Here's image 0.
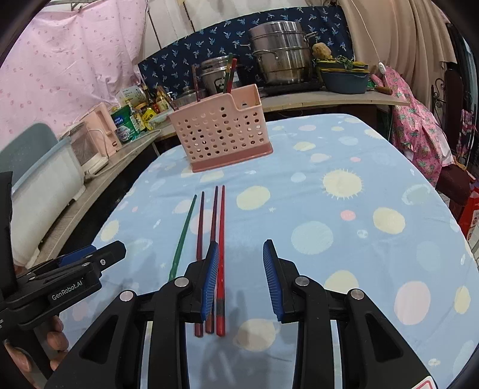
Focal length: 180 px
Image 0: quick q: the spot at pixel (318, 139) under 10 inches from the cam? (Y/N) N.
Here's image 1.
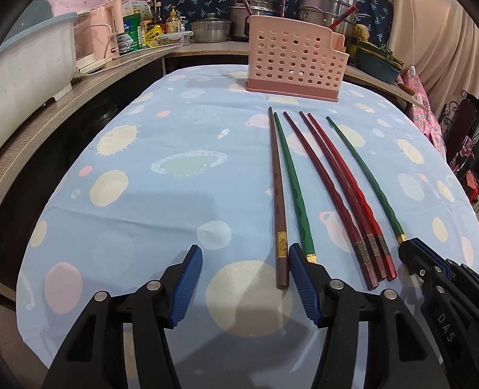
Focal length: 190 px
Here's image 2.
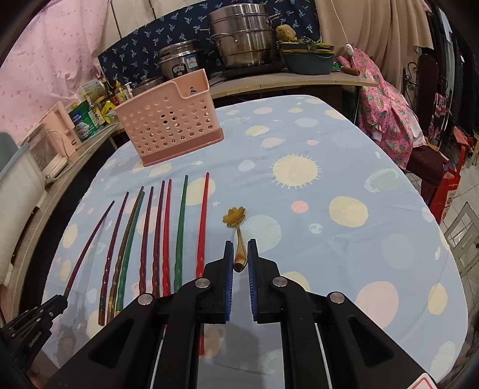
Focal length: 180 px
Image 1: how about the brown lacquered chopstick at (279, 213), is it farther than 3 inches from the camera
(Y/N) Y.
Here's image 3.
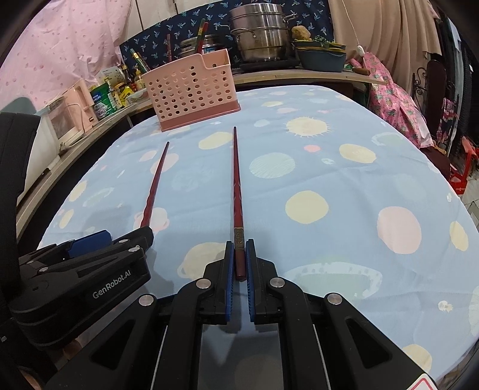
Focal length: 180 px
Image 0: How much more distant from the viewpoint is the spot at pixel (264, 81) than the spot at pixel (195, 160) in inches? Roughly 14.8 inches.
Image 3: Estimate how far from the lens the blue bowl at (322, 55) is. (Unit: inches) Roughly 20.5 inches.
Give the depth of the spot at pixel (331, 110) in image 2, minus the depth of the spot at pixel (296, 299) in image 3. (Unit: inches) 12.0 inches.
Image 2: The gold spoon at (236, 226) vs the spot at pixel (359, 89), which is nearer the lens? The gold spoon at (236, 226).
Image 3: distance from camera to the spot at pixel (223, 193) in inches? Roughly 7.0 inches.
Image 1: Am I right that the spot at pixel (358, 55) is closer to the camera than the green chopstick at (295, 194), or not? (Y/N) N.
